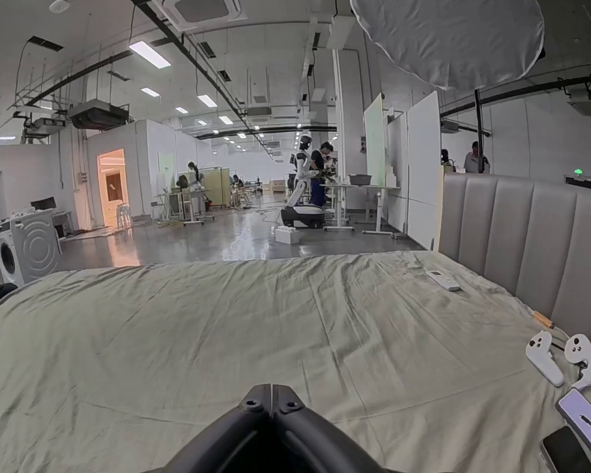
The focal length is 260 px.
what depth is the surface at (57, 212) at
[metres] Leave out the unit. 5.135
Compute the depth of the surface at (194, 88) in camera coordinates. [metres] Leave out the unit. 6.427
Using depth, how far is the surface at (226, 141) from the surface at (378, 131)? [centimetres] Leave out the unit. 482.0
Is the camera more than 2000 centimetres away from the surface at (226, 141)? no
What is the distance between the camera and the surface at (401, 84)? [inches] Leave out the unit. 228.3
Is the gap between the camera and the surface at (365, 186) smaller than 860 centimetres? yes
